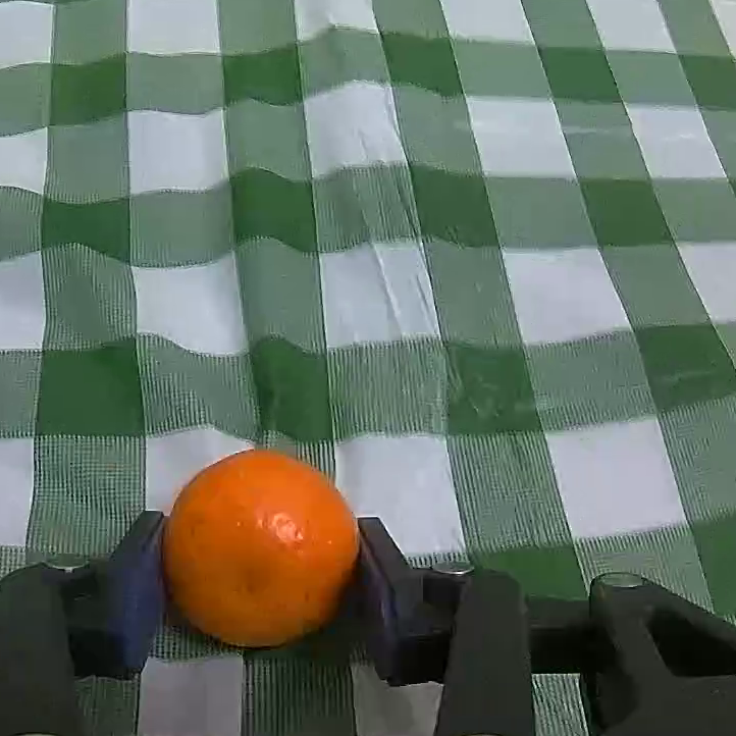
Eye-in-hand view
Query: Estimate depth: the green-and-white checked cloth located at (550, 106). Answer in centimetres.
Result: 23.5 cm
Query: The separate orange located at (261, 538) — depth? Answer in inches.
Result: 4.8 in
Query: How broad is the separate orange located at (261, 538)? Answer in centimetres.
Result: 3.2 cm
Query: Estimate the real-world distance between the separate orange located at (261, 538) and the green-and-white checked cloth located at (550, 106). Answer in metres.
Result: 0.187 m
